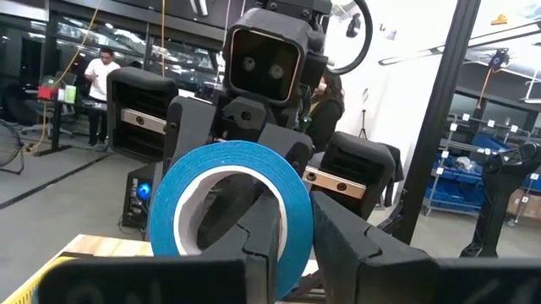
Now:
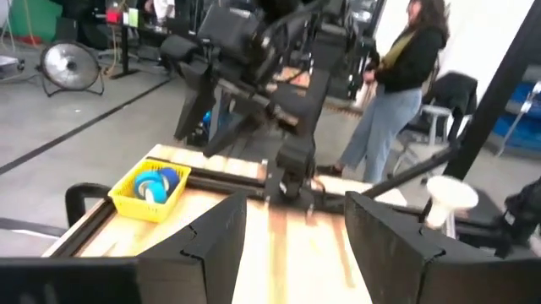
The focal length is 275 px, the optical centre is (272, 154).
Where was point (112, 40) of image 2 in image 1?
[42, 115]
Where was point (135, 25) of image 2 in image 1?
[72, 102]
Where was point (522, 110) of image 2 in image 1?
[437, 173]
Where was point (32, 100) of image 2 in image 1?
out of view
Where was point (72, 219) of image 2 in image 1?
out of view
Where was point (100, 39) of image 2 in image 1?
[27, 114]
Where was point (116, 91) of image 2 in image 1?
[39, 169]
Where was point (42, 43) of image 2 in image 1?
out of view
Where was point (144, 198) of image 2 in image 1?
out of view
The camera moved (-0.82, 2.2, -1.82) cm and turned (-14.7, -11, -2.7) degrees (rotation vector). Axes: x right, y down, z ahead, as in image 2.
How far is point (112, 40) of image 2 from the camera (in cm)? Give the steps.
In image 1: (42, 115)
Lens distortion: small
Corrected for the turn = (42, 115) rotated by (14.7, 11, 2.7) degrees = (111, 39)
Shift in x = 111 - 112 = -1 px, too small to triangulate
Estimated depth ≈ 413.3 cm
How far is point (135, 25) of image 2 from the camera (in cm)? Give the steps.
In image 1: (72, 102)
Lens distortion: small
Corrected for the turn = (72, 102) rotated by (14.7, 11, 2.7) degrees = (135, 26)
Shift in y = 26 - 25 = 1 px, too small to triangulate
Estimated depth ≈ 376.4 cm
